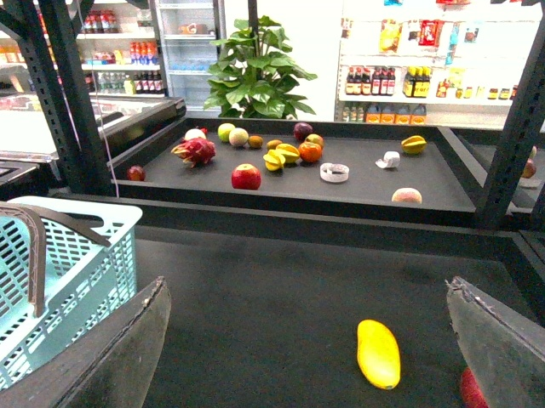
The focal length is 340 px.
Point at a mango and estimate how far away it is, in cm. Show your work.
Pixel: (379, 353)
Opposite edges: (378, 321), (378, 388)
Size in the image = 388 - 321 = 67 px
True size ~ 10.6 cm
Depth = focal length * true size / size in the image = 340 * 10.6 / 67 = 53.8 cm
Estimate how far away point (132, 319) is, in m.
0.078
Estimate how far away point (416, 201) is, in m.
0.928
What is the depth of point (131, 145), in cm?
124.8
